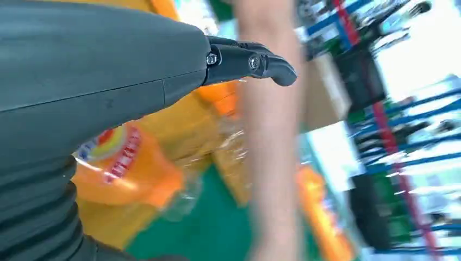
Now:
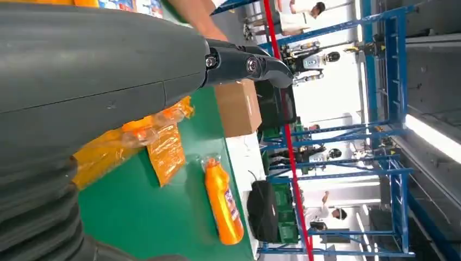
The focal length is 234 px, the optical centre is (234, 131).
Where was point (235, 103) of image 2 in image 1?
[312, 88]
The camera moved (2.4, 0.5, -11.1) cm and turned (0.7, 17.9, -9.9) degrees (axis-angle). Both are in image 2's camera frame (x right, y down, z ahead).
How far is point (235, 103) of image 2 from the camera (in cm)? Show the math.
In image 1: (312, 88)
Lens distortion: small
Corrected for the turn = (312, 88) rotated by (-0.7, -17.9, 9.9) degrees = (242, 100)
Shift in x = 242 - 235 = 7 px, too small to triangulate
Depth by eye ≈ 82.0 cm
